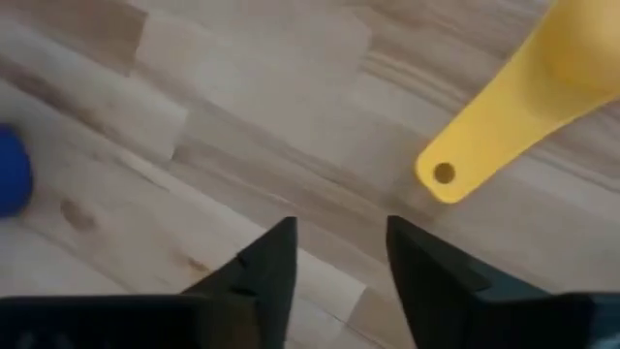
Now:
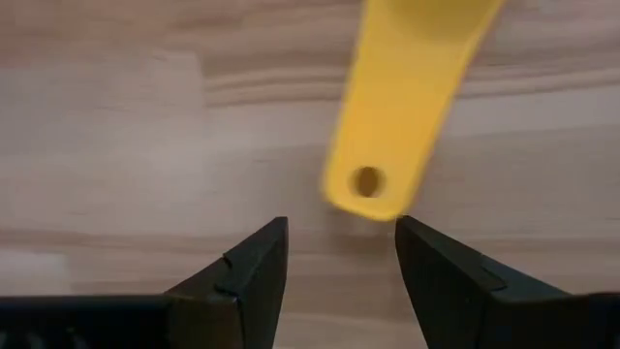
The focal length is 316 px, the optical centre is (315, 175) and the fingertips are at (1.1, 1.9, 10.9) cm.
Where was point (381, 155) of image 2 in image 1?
[461, 162]
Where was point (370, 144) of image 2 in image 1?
[459, 152]
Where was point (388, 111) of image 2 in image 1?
[482, 137]
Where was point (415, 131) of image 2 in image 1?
[490, 159]
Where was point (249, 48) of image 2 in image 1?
[412, 47]
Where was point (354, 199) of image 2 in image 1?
[430, 179]
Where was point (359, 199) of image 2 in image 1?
[433, 181]
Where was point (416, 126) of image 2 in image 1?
[493, 156]
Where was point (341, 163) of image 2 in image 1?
[432, 154]
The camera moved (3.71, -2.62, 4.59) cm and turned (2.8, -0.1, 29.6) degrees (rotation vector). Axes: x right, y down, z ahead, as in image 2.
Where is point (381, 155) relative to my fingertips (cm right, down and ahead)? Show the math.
In image 1: (461, 162)
Lens distortion: small
Corrected for the turn = (461, 162) rotated by (-2.8, 0.1, -29.6) degrees = (439, 107)
Disparity in x = 439 - 381 = 58 px
Pixels from centre = 439 - 315 = 124 px
Depth = (focal length * move right - pixels from centre * move ahead) / disparity = (316 * 3.71 - 124 * 4.59) / 58 = (1172.36 - 569.16) / 58 = 603.2 / 58 = 10.4 cm
Right of the camera = (x - centre x) * depth / focal length = (381 - 315) * 10.4 / 316 = 2.2 cm
Down from the camera = (y - centre y) * depth / focal length = (155 - 175) * 10.4 / 316 = -0.7 cm
Offset = (right, down, depth) - fingertips = (2.2, -0.7, 10.4) - (1.1, 1.9, 10.9) = (1.1, -2.6, -0.5) cm
Would the fingertips close on that exact spot? no
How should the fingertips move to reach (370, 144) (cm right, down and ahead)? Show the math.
In image 1: (459, 152)
Lens distortion: small
Corrected for the turn = (459, 152) rotated by (-2.8, 0.1, -29.6) degrees = (432, 99)
Disparity in x = 432 - 370 = 62 px
Pixels from centre = 432 - 315 = 117 px
Depth = (focal length * move right - pixels from centre * move ahead) / disparity = (316 * 3.71 - 117 * 4.59) / 62 = (1172.36 - 537.03) / 62 = 635.33 / 62 = 10.2 cm
Right of the camera = (x - centre x) * depth / focal length = (370 - 315) * 10.2 / 316 = 1.8 cm
Down from the camera = (y - centre y) * depth / focal length = (144 - 175) * 10.2 / 316 = -1.0 cm
Offset = (right, down, depth) - fingertips = (1.8, -1.0, 10.2) - (1.1, 1.9, 10.9) = (0.7, -2.9, -0.7) cm
Would the fingertips close on that exact spot? no
